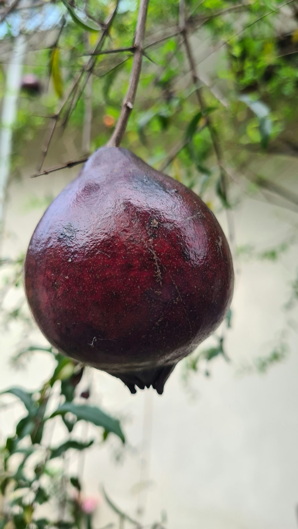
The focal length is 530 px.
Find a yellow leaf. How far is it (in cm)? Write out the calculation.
Location: (56, 72)
Endpoints: (54, 47), (59, 97)
Apparent span = √((59 - 54)² + (97 - 47)²) = 50 px
Actual span ≈ 3.2 cm
Depth = focal length × actual span / apparent span = 530 × 3.2 / 50 = 33.9 cm
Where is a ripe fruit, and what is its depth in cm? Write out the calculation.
Location: (128, 270)
Endpoints: (105, 147), (147, 386)
Apparent span = √((147 - 105)² + (386 - 147)²) = 243 px
Actual span ≈ 9.6 cm
Depth = focal length × actual span / apparent span = 530 × 9.6 / 243 = 20.9 cm
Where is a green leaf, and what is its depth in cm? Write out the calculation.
Location: (91, 416)
Endpoints: (60, 405), (122, 432)
Apparent span = √((122 - 60)² + (432 - 405)²) = 68 px
Actual span ≈ 4.0 cm
Depth = focal length × actual span / apparent span = 530 × 4.0 / 68 = 31.2 cm
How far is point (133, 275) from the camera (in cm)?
20.1
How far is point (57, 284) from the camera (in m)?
0.21
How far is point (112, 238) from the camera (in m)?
0.20
